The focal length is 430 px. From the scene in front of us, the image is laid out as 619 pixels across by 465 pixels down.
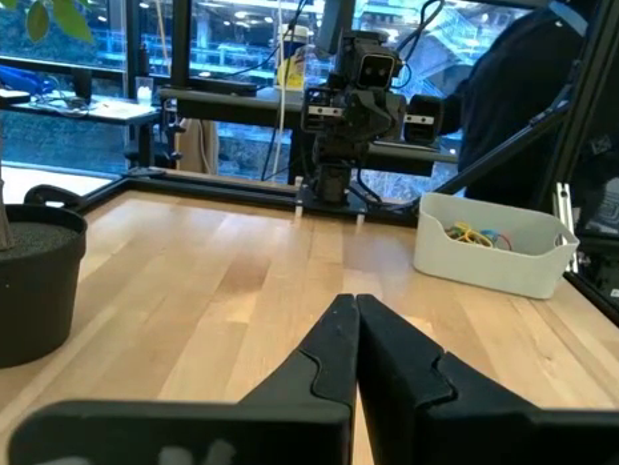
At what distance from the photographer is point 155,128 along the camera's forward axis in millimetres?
2504

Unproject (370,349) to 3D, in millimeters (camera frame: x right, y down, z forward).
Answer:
(12, 22, 82)

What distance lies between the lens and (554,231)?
24.16 inches

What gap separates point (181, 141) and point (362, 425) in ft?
8.414

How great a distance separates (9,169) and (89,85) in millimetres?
1697

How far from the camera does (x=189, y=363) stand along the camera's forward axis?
35.3cm

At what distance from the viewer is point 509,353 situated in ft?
1.401

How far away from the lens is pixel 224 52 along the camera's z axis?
2.893 metres

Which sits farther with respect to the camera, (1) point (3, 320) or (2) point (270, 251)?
(2) point (270, 251)

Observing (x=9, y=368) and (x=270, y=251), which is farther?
(x=270, y=251)

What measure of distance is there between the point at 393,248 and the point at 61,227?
1.472 feet

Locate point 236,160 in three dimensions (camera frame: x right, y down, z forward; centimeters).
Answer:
(-50.0, -48.9, 294.0)

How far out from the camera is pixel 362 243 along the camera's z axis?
66.0cm

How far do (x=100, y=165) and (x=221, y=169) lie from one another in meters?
1.166

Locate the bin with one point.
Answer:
(495,248)

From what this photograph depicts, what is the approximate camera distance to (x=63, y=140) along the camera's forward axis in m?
3.354

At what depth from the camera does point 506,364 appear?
0.409 metres

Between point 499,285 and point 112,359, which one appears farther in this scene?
point 499,285
